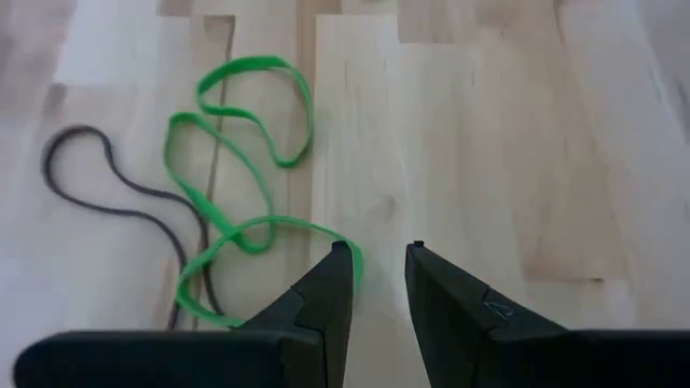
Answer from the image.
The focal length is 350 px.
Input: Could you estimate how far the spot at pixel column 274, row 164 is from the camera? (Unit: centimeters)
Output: About 15.8 cm.
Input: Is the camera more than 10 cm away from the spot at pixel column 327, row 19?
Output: Yes.
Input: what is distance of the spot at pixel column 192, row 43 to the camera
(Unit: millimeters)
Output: About 181 mm.
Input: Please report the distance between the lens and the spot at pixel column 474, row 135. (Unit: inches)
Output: About 6.5 in.
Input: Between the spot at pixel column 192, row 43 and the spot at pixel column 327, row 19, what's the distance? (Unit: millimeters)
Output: About 72 mm.
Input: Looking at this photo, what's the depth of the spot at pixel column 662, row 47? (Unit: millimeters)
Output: About 185 mm.
